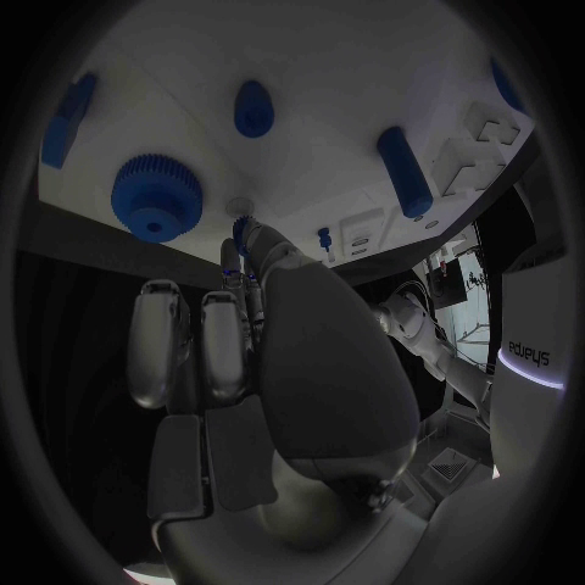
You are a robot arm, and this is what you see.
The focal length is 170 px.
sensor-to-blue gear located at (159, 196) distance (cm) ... 6.8
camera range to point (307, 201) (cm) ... 11.2
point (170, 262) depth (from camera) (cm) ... 17.3
